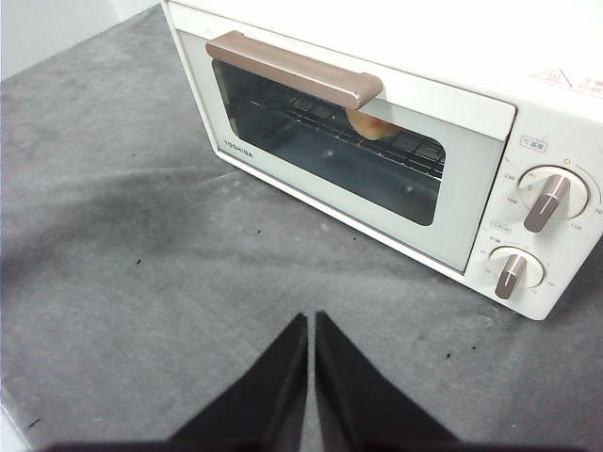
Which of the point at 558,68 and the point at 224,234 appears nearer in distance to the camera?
the point at 558,68

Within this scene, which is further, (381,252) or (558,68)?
(381,252)

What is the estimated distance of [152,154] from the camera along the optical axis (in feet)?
1.75

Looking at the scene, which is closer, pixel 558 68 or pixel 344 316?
pixel 558 68

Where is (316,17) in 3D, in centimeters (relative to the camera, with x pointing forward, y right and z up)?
(29.0, 0.5, 14.1)

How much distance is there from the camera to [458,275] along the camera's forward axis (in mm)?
342

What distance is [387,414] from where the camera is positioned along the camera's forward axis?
73mm

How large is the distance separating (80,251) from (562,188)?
43.1 centimetres

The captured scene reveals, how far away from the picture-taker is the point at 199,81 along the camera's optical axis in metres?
0.42

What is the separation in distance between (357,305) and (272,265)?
91 mm

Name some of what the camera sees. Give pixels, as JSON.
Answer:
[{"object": "oven", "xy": [376, 141]}]

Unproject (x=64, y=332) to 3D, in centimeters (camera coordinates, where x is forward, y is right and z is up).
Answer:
(38.2, -21.9, -9.7)

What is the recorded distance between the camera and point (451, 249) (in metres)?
0.33

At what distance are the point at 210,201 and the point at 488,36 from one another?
32.1cm

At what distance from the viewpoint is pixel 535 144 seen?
224mm

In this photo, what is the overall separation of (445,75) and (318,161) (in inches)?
9.20

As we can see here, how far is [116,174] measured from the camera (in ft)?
1.69

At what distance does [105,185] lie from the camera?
50.4 cm
